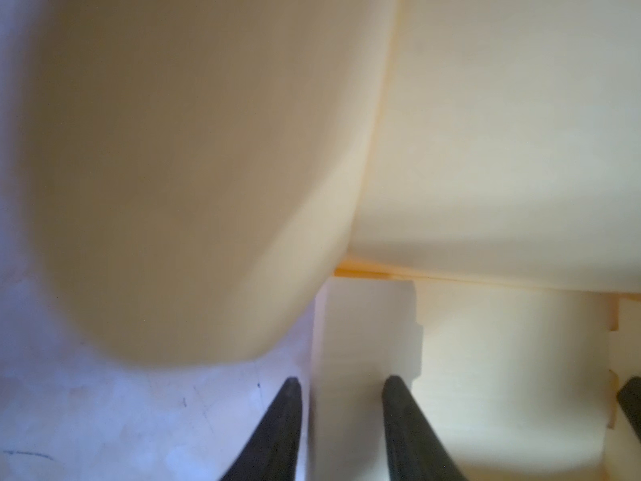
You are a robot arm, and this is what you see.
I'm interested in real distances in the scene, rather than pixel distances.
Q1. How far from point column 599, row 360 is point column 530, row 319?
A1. 4.0 centimetres

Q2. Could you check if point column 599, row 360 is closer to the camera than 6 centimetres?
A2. Nope

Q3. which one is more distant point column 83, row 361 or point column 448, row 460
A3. Point column 83, row 361

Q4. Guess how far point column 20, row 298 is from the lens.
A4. 14.4 centimetres

